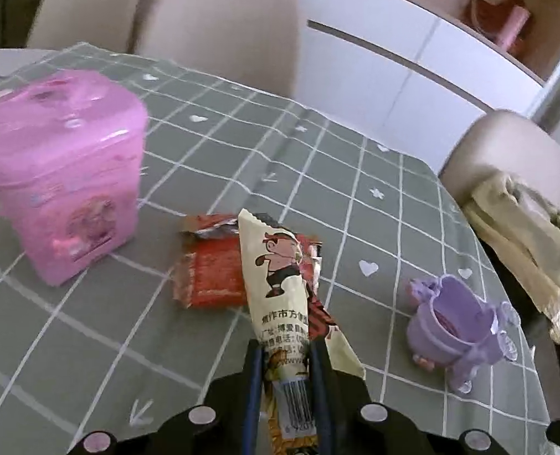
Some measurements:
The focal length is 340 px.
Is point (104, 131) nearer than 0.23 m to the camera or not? Yes.
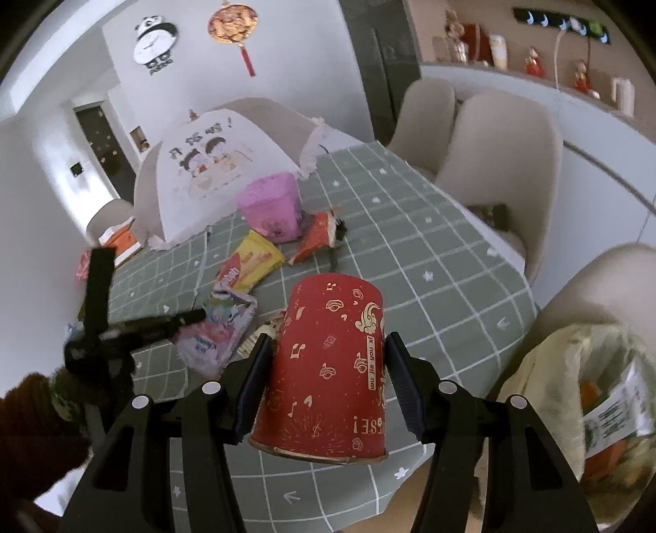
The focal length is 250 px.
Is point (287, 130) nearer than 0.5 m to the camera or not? No.
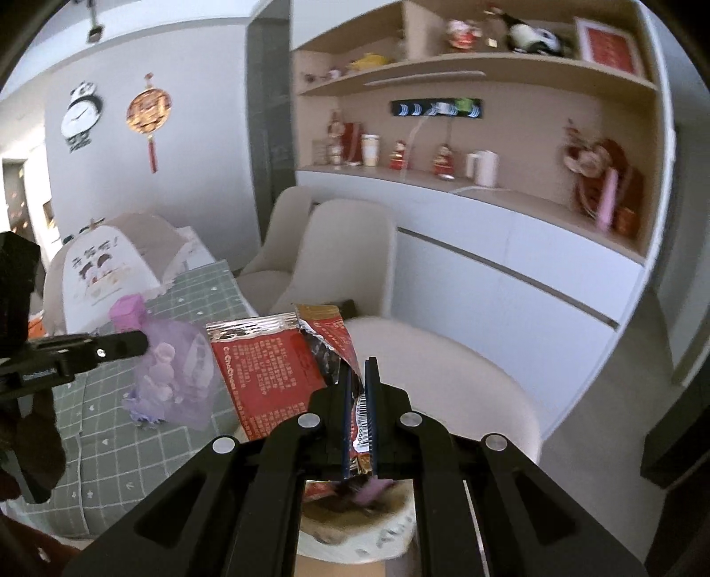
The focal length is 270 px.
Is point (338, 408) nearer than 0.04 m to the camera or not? No.
